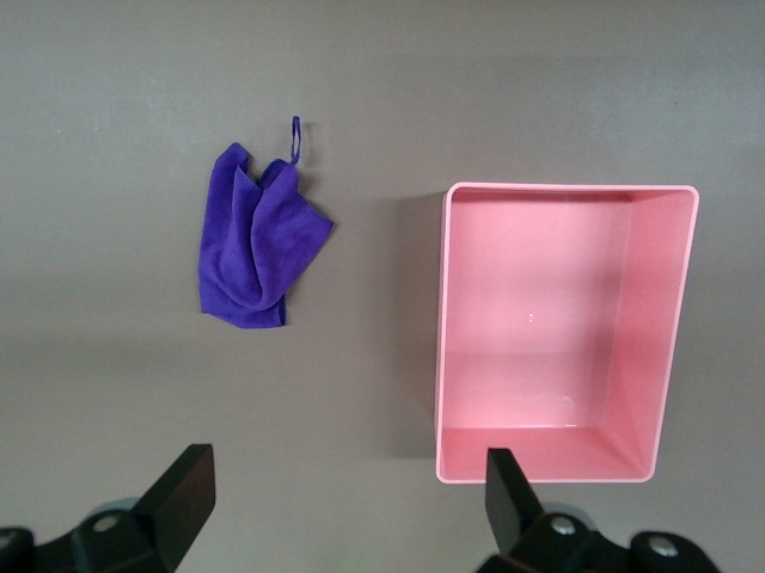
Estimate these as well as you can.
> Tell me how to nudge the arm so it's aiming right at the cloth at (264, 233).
Before approaching the cloth, the arm must first move 4.7 inches to the left and 3.1 inches up.
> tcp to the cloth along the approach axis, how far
The remaining forward travel before the fingers are even with the cloth is 14.0 inches.
